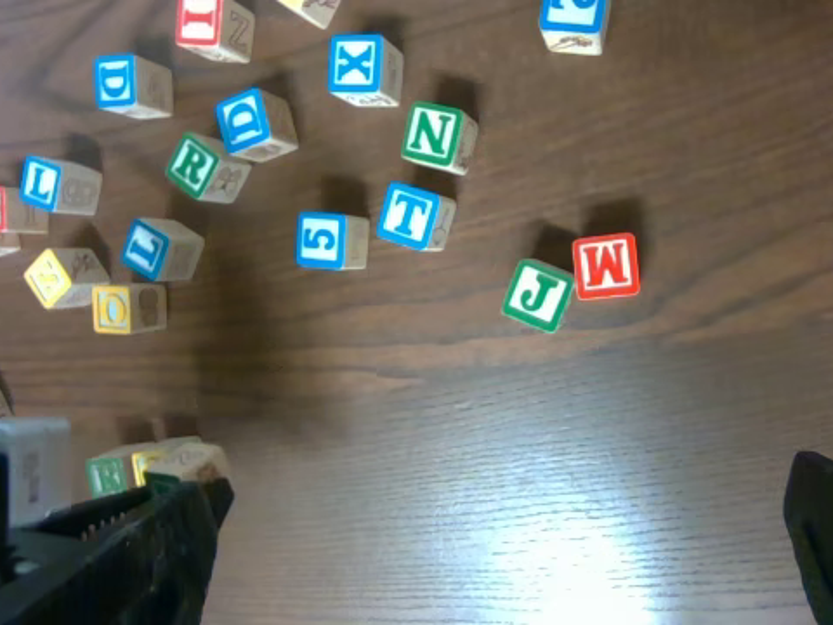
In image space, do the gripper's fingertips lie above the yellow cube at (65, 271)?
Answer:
no
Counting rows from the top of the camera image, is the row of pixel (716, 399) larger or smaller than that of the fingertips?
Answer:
smaller
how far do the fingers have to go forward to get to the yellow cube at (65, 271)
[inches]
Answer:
10.5 in
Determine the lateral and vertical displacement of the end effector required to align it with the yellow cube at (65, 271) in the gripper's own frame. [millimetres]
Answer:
273 mm left; 57 mm down
